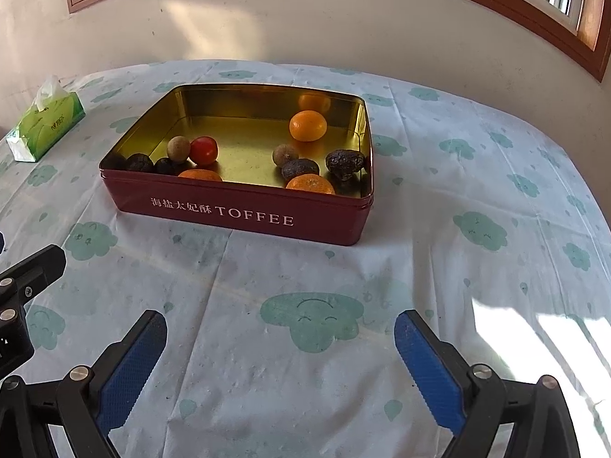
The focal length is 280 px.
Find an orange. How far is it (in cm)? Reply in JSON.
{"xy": [306, 127], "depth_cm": 28.7}
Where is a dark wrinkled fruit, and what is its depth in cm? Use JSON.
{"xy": [342, 162], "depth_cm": 24.8}
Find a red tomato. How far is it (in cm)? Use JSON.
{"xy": [205, 149], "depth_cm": 26.4}
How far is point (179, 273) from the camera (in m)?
0.203
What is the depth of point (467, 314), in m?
0.179
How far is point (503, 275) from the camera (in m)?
0.200
